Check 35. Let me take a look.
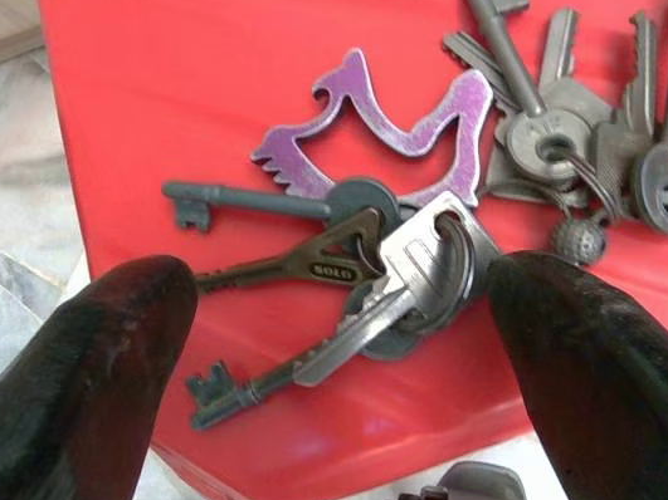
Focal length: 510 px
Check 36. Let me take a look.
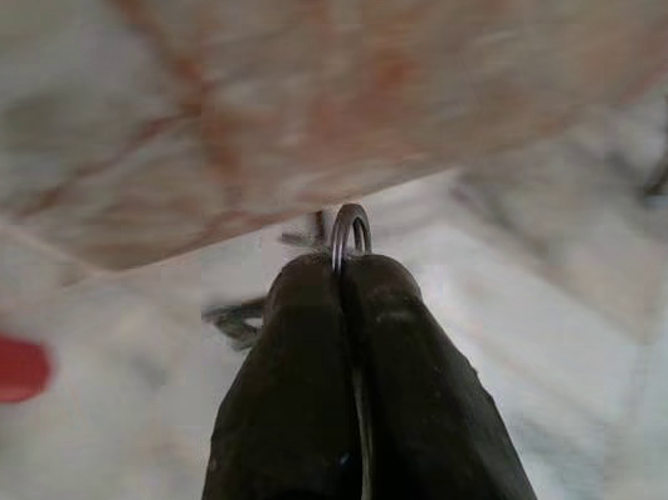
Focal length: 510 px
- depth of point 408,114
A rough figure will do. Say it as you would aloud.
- thirty-five centimetres
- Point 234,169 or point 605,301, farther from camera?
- point 605,301
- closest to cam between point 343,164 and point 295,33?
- point 295,33
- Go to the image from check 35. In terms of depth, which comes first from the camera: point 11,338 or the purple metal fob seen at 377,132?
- the purple metal fob seen at 377,132
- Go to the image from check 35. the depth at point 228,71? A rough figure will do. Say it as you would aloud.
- fourteen centimetres
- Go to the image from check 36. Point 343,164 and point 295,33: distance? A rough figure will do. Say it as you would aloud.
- sixteen centimetres
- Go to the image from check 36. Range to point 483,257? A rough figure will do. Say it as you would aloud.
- seventy-five centimetres
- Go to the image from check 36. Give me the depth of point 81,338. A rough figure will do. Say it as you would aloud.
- seventy-four centimetres
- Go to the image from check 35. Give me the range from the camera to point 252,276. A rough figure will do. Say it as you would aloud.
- twelve centimetres
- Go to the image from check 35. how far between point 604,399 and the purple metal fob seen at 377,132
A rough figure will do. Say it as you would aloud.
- eight centimetres
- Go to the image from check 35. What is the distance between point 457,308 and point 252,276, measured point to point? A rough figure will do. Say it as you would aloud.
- five centimetres
